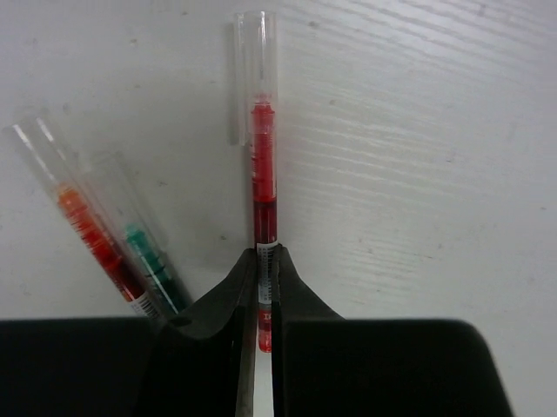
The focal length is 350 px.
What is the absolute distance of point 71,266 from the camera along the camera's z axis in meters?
0.156

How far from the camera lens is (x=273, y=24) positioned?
0.122m

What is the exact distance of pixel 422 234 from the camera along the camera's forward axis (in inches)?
5.99

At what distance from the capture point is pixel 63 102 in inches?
5.11

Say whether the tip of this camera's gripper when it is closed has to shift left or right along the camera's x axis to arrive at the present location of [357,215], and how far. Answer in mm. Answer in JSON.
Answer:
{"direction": "right", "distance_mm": 38}

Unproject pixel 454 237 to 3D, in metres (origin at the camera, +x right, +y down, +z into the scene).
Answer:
(0.078, 0.012, 0.153)

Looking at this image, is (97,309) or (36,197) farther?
(97,309)

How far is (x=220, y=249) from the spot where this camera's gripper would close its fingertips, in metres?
0.022

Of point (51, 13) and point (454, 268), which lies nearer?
point (51, 13)

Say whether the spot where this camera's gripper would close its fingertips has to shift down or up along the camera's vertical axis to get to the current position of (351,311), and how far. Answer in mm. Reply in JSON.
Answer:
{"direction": "down", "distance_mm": 30}

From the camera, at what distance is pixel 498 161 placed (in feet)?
0.462

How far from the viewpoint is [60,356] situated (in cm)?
3.1

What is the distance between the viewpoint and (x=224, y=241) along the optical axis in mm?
152

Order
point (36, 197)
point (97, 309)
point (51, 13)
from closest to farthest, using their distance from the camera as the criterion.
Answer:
point (51, 13) → point (36, 197) → point (97, 309)

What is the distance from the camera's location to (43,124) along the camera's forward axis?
0.133m

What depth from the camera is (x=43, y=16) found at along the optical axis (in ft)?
0.392

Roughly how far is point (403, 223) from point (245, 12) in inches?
4.13

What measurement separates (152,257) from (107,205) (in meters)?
0.029

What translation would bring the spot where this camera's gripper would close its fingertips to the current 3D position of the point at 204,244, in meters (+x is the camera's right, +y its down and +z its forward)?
(-0.028, -0.004, 0.003)

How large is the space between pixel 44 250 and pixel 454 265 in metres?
0.187

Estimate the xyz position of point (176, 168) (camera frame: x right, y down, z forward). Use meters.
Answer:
(-0.042, -0.018, 0.140)

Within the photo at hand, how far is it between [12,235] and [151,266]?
0.208ft

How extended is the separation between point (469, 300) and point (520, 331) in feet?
0.117

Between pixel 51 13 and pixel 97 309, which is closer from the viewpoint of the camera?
pixel 51 13

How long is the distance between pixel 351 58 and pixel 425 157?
50mm

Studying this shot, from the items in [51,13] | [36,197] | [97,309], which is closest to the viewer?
[51,13]

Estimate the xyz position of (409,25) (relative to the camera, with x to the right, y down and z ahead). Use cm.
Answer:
(4.6, -6.7, 12.2)
